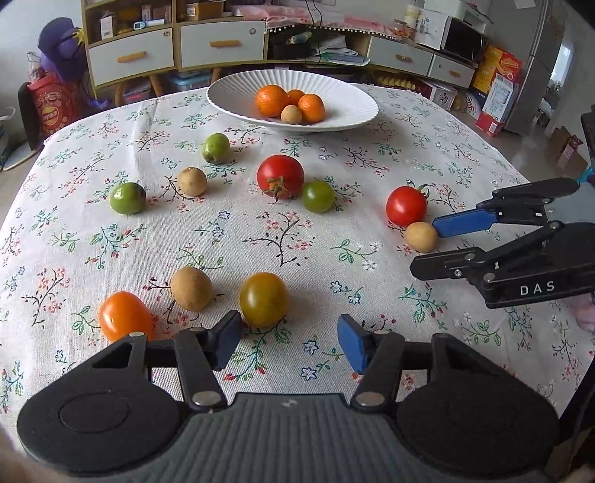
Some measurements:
For the yellow-green tomato, the width is 3cm.
The actual distance between the flowered white tablecloth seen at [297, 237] and the yellow-green tomato seen at [264, 299] is close to 7cm.
